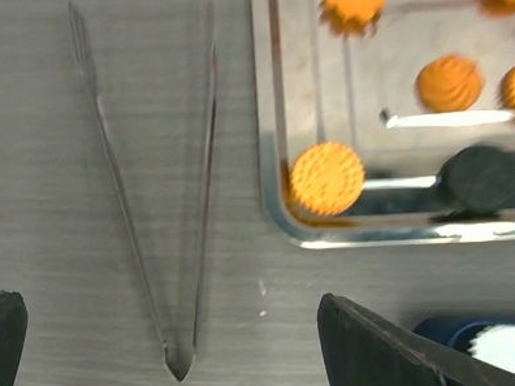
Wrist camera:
How far must the end effector move forward until its tips are level with the cookies?
Answer:
around 16.8 cm
Work out how far left or right the tray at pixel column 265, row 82 is from the claw.
Answer:
right: 6.5 cm
Relative to the gripper, how far over to the left or right is the cookies?
Answer:
right: 10.2 cm
The tray is how far from the camera?
Answer:
around 36.1 cm
